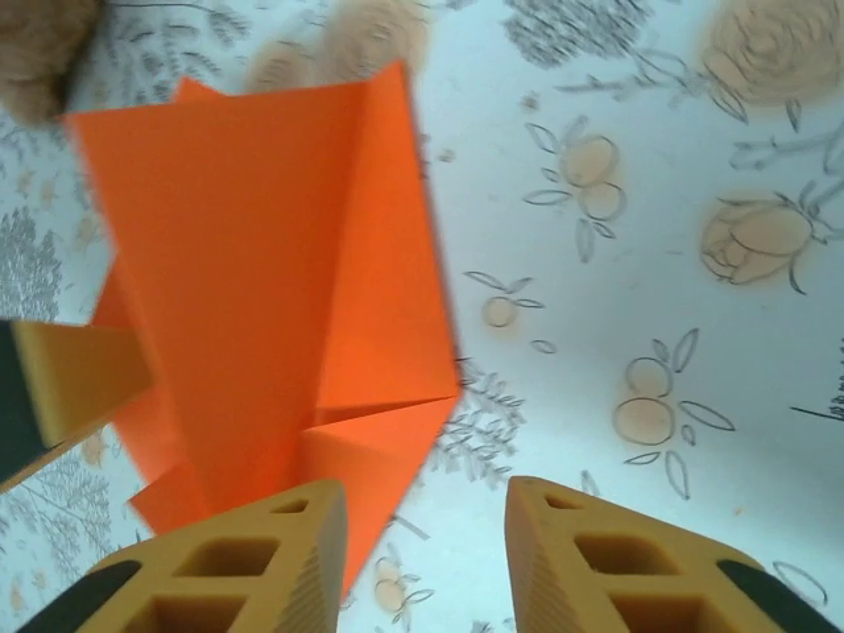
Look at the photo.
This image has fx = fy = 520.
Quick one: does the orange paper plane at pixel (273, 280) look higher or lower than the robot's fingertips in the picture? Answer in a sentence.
The orange paper plane at pixel (273, 280) is higher in the picture.
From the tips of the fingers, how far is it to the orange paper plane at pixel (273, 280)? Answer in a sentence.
From the fingertips, the distance to the orange paper plane at pixel (273, 280) comes to 83 mm.
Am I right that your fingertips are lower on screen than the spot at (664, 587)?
No.
